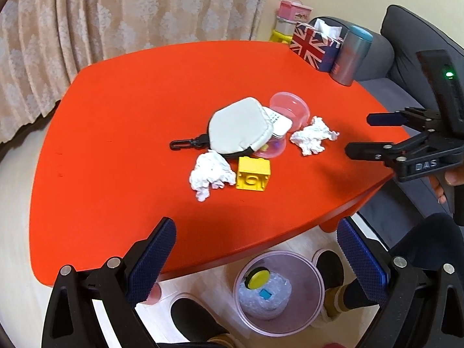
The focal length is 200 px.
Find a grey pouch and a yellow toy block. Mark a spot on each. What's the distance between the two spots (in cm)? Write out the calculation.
Grey pouch: pixel (240, 130), depth: about 22.2 cm
Yellow toy block: pixel (254, 174), depth: about 20.3 cm
Difference across the image: about 5.1 cm
Depth difference = 22.2 - 20.3 = 1.9 cm
Total distance = sqrt(difference across the image^2 + depth difference^2) = sqrt(5.1^2 + 1.9^2) = 5.4 cm
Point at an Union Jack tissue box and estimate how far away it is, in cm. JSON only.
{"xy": [315, 46], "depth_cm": 45.0}
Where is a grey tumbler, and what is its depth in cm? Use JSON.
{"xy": [350, 56], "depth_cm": 39.6}
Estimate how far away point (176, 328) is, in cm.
41.3
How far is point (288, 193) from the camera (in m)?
0.226
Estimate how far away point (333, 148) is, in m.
0.290
